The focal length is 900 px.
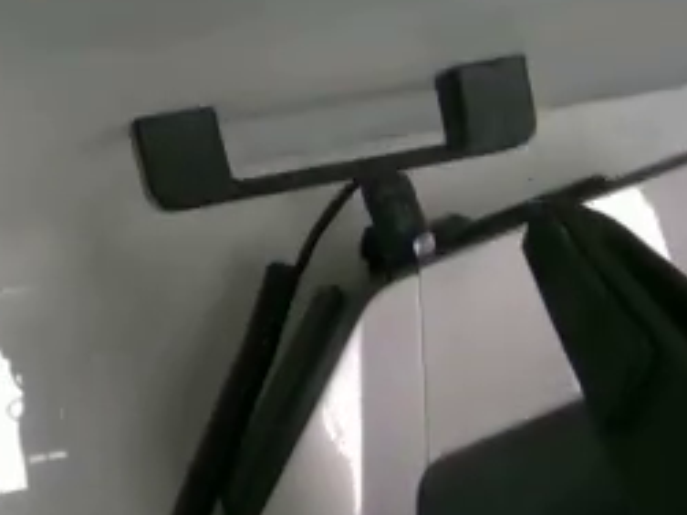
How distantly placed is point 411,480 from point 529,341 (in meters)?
0.087

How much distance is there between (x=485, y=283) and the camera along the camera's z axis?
0.452m

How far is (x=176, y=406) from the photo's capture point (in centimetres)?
63.1

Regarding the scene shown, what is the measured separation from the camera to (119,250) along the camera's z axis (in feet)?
2.057

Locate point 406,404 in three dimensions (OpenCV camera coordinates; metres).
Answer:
(0.027, 0.069, 0.438)

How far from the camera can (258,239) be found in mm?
654

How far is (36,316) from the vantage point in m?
0.606

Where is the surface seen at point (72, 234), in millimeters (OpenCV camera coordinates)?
(-194, -17, 617)

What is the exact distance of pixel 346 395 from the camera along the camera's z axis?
43.0 cm

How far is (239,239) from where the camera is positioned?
65.1cm

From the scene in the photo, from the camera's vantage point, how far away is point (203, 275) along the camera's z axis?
0.647 metres

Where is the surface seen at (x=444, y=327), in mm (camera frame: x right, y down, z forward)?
(45, 33, 446)

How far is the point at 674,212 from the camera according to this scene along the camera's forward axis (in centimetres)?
48.4
